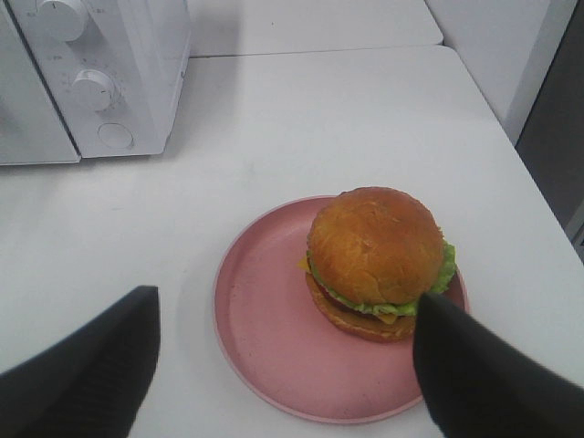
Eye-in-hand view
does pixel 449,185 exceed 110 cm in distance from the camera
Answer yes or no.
No
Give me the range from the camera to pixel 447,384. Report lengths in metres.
0.105 m
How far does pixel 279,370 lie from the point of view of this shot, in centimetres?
34.0 cm
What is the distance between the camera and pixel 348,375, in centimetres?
33.5 cm
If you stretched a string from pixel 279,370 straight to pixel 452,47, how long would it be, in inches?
22.3 in
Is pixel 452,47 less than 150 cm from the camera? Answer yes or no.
Yes
